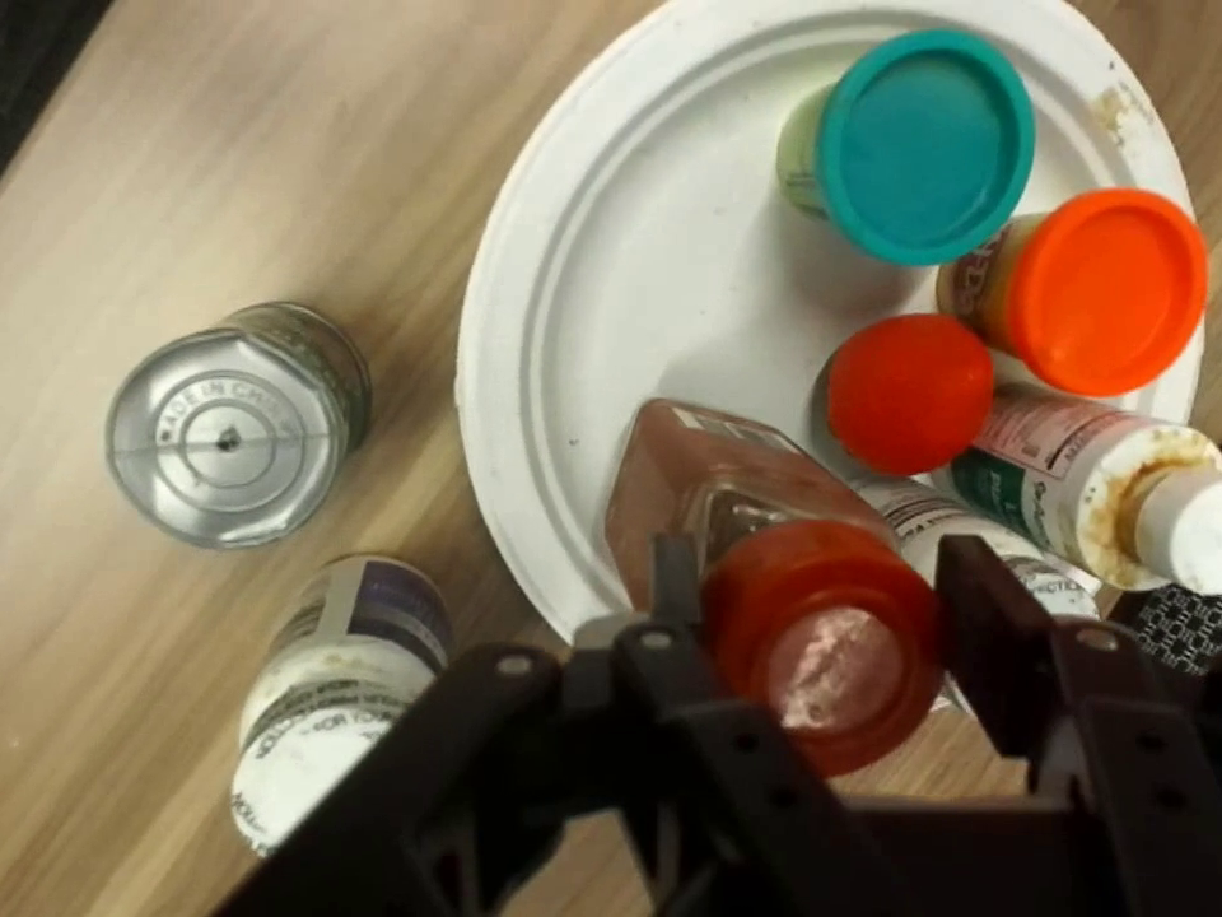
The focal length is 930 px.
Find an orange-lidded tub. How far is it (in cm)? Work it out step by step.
Location: (1106, 293)
Endpoints: (1047, 213), (1120, 395)
Apparent span = √((1120 - 1047)² + (395 - 213)²) = 196 px
Actual span ≈ 5.0 cm
Distance = focal length × actual span / apparent span = 930 × 5.0 / 196 = 23.7 cm
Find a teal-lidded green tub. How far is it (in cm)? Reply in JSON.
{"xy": [926, 147], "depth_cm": 21.2}
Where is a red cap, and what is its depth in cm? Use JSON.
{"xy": [825, 651], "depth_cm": 15.2}
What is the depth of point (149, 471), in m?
0.187
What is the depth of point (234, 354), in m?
0.186
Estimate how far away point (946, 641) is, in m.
0.161
